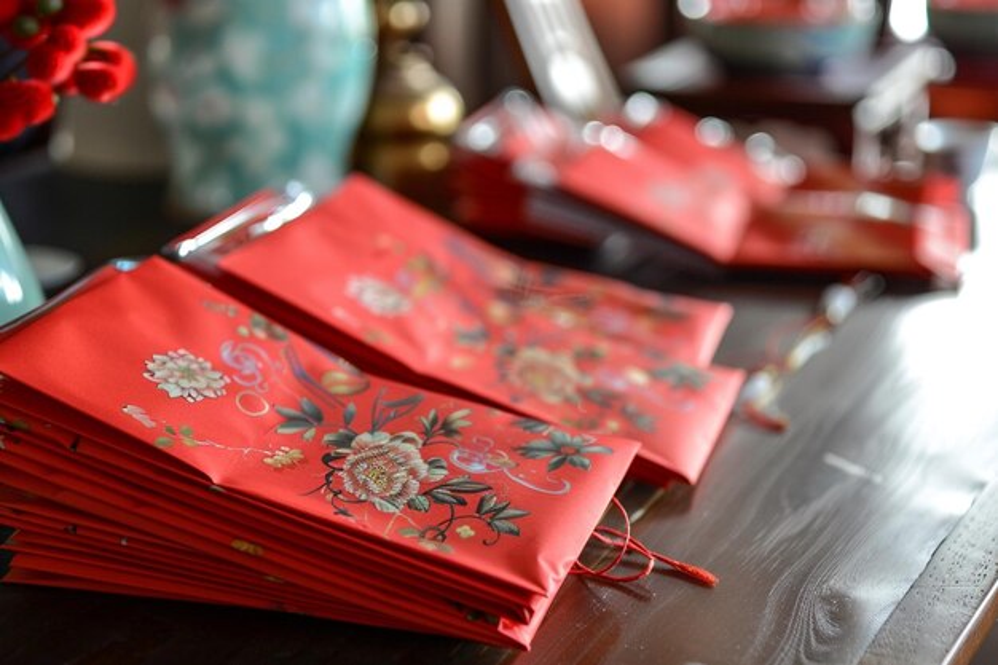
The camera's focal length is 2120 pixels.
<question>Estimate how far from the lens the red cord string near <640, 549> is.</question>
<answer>53.8cm.</answer>
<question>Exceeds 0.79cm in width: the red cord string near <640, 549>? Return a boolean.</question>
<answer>True</answer>
